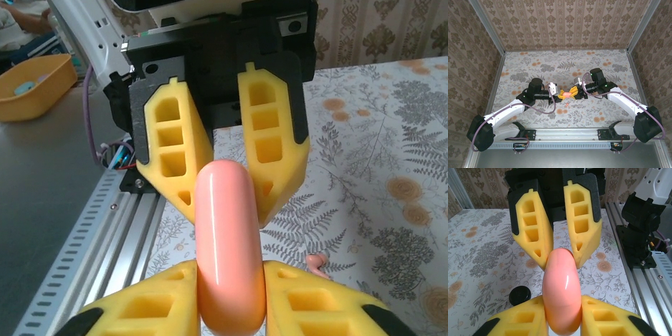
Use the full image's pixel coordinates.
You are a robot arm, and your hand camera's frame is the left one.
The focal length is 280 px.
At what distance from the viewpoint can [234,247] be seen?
82 millimetres

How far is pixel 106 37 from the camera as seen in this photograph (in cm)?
35.2

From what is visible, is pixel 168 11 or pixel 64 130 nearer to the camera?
pixel 168 11

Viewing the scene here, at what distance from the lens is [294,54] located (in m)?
0.12

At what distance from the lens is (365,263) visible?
29.4cm

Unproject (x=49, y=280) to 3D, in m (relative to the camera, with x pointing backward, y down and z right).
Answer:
(-0.346, 0.140, -0.217)

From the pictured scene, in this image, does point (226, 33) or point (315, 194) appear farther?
point (315, 194)

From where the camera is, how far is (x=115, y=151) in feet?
1.71

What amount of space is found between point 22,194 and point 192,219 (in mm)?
494

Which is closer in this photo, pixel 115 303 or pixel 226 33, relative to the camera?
pixel 115 303

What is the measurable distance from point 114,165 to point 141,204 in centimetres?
11.6

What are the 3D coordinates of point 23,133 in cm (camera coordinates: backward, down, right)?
(-63.5, -8.0, -45.4)

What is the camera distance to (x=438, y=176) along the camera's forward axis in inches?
14.06

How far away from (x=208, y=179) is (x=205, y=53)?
72 mm

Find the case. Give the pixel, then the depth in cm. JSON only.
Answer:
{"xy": [228, 240], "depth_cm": 8.3}

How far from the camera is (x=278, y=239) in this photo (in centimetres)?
33.4

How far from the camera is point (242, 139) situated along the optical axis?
0.48 meters

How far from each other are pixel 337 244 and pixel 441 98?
35.5 cm
